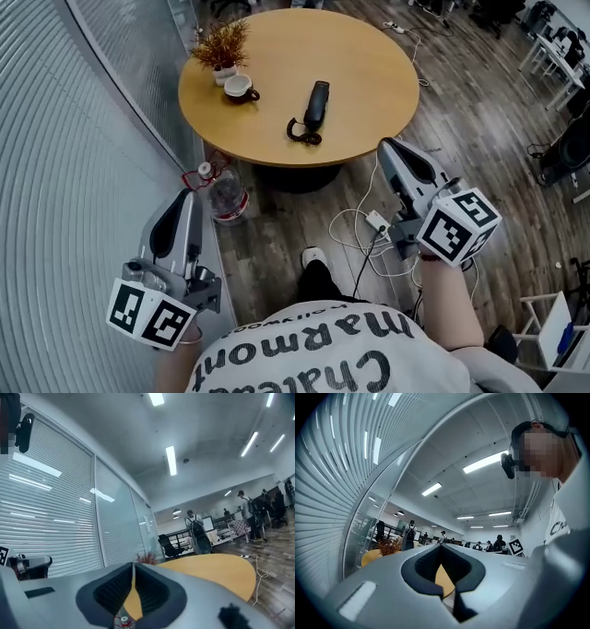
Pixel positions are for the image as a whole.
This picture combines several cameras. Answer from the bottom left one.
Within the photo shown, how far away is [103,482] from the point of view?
1.08m

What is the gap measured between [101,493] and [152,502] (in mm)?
3179

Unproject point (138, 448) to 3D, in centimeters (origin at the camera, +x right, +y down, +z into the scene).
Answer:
(-23.5, -190.0, 241.8)

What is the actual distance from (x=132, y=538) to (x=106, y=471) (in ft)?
3.74

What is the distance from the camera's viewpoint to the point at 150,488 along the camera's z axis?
422.4cm

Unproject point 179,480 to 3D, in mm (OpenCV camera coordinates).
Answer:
(1458, -1369, 3944)

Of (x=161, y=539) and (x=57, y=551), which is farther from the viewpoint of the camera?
(x=161, y=539)

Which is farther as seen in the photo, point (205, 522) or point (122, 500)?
point (205, 522)

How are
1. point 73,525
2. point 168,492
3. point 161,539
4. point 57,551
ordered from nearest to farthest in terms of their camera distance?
1. point 57,551
2. point 73,525
3. point 161,539
4. point 168,492

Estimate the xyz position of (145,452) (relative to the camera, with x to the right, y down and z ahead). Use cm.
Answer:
(-1.3, -189.4, 261.5)

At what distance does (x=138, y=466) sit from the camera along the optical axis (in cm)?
308.1

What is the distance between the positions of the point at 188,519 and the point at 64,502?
8.460 ft

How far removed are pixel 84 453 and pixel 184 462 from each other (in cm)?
247.0

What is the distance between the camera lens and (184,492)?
3.77 m

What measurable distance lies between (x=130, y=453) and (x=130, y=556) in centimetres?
280.4

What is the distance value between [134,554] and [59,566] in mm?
1019

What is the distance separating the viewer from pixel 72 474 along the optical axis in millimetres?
630

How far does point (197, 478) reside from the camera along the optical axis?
373.7 centimetres

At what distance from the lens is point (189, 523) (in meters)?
2.32

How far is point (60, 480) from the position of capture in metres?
0.49

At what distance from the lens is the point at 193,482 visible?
3759 millimetres

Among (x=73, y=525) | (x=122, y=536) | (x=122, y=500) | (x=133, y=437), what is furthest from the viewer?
(x=133, y=437)

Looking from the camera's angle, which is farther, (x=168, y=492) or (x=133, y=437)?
(x=168, y=492)
